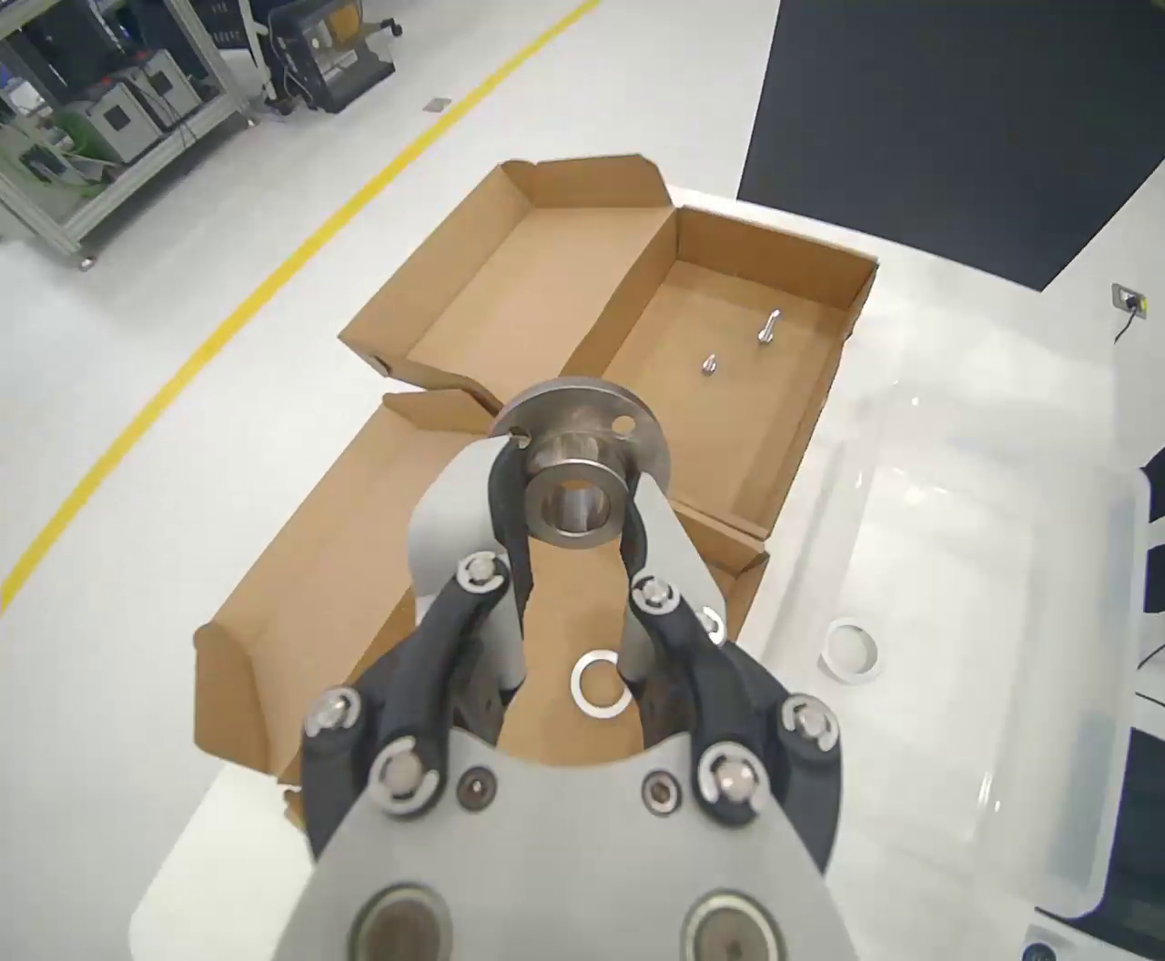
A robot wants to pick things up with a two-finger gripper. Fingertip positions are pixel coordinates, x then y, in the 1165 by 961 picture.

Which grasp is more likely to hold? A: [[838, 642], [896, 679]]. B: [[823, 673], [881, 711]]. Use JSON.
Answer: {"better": "A", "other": "slips"}

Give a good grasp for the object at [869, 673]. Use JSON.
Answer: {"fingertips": [[846, 650], [885, 683]]}

